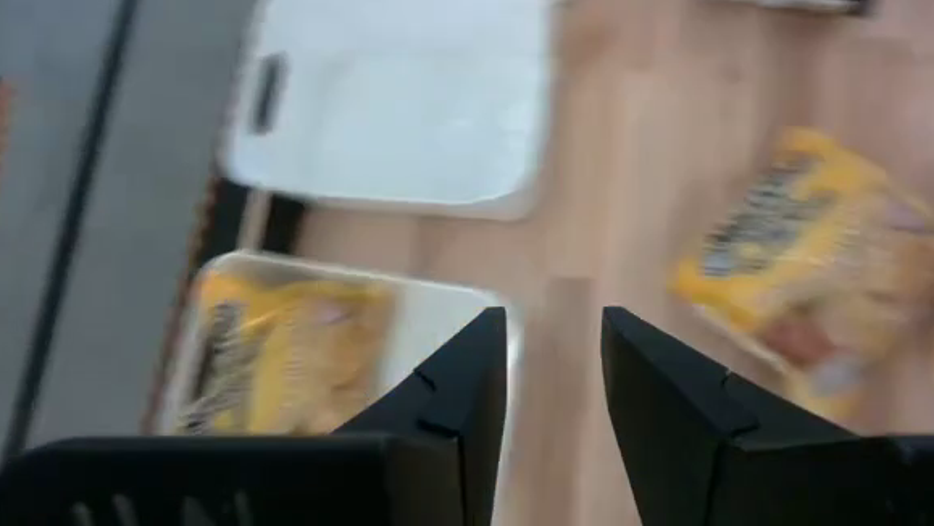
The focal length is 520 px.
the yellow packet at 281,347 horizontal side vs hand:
left
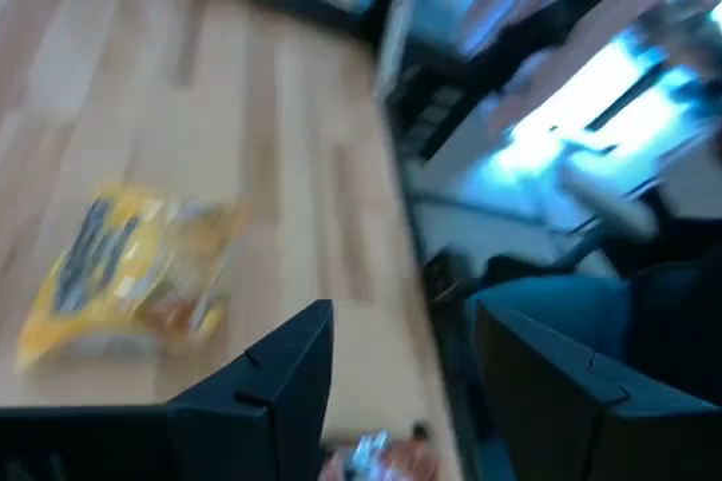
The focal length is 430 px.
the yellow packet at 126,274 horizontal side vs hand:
left
